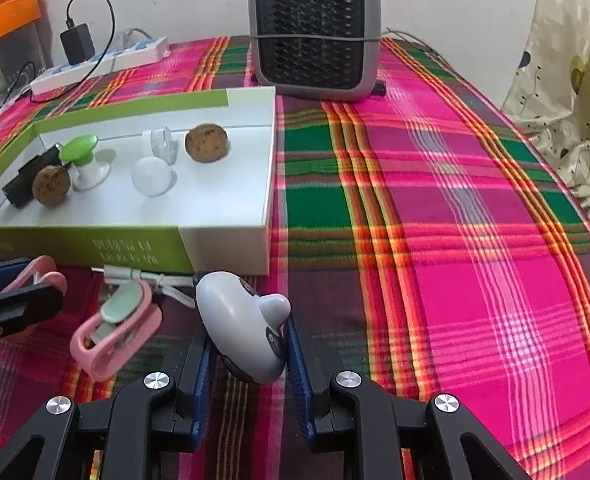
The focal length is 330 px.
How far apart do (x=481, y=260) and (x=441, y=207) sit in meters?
0.04

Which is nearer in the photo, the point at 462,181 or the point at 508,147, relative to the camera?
the point at 462,181

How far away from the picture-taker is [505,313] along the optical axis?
14.5 centimetres

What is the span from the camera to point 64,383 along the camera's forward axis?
11.5cm

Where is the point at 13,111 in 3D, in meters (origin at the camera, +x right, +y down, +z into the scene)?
(-0.460, -0.219, 0.361)

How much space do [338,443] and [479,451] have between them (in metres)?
0.04

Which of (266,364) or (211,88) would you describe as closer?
(266,364)

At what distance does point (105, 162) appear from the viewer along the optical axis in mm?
220

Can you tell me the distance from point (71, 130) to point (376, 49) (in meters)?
0.29

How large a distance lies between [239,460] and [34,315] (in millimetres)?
109

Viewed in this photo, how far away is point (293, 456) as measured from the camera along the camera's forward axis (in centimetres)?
10.5

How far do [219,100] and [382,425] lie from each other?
23.7cm

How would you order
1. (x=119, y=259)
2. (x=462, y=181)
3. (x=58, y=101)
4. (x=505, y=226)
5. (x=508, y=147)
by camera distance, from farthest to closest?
1. (x=58, y=101)
2. (x=508, y=147)
3. (x=462, y=181)
4. (x=505, y=226)
5. (x=119, y=259)

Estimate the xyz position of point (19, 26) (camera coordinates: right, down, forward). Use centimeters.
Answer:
(-51.0, -42.1, 35.5)

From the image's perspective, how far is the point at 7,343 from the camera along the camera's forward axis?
12.3cm

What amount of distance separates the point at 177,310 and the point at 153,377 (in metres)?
0.07

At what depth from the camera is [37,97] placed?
1.256 feet

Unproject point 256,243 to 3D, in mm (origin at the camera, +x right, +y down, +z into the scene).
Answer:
(-17, 2, 141)

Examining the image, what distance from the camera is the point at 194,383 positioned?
0.08 m

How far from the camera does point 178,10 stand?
1.555 feet

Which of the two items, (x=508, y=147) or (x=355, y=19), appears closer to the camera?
(x=355, y=19)

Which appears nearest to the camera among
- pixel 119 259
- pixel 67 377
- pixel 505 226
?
pixel 67 377

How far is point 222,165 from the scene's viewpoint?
217 millimetres
